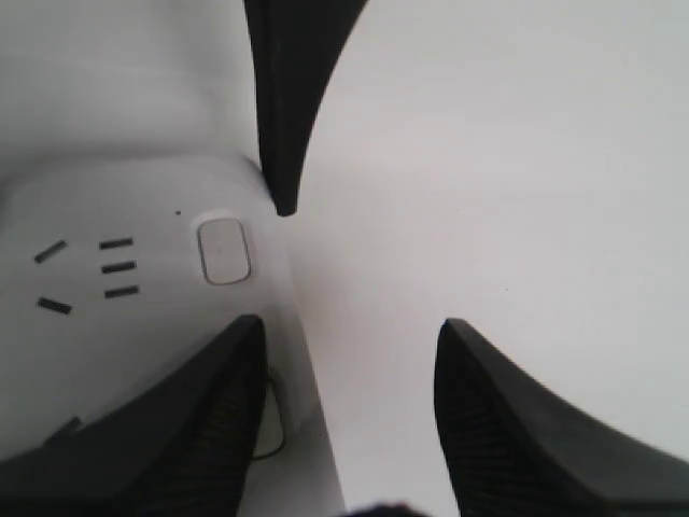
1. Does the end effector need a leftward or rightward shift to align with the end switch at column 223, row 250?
Left.
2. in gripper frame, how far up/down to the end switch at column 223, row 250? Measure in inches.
1.0 in up.
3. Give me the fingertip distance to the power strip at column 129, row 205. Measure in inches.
About 2.6 in.
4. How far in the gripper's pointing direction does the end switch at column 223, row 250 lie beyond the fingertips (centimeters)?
About 1.9 cm.
